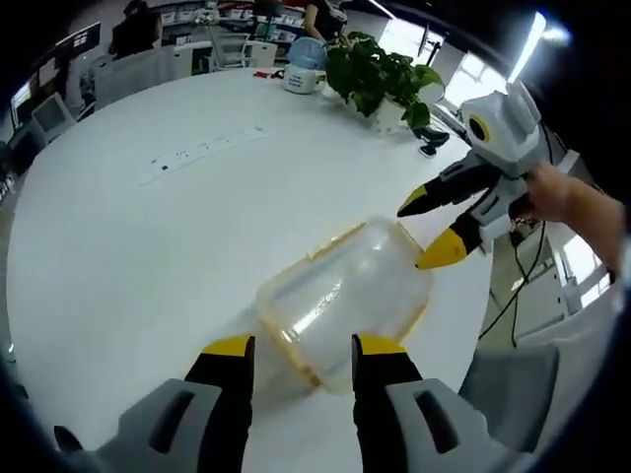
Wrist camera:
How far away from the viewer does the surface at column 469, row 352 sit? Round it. 24 cm
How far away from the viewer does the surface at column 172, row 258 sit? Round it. 20 cm
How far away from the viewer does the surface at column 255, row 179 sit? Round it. 31 cm
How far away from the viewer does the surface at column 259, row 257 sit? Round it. 24 cm
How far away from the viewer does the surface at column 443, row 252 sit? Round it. 16 cm
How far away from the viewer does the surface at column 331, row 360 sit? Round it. 19 cm
